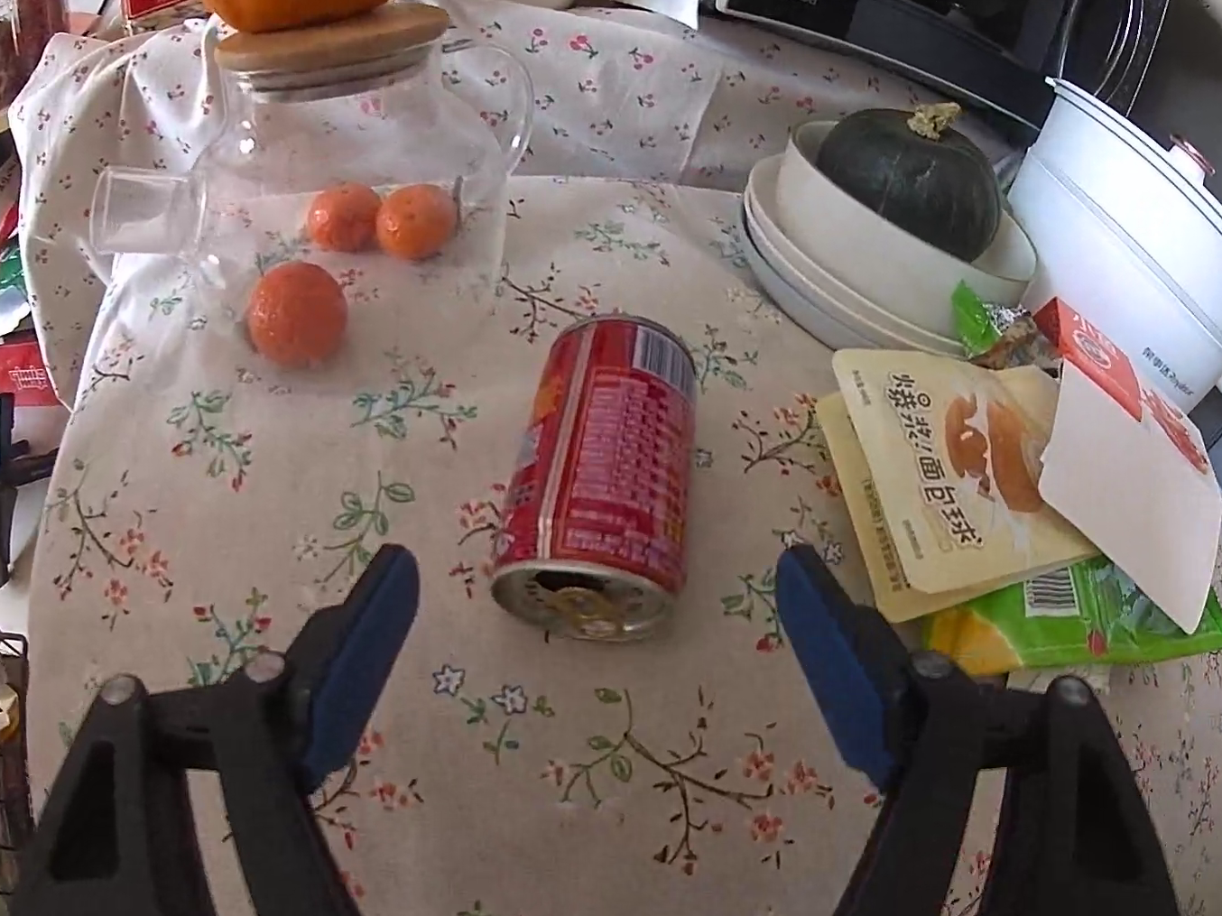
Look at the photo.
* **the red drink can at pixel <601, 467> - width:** 4.6 cm
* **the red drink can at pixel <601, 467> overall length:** 9.6 cm
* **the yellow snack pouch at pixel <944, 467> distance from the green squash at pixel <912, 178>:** 13.1 cm
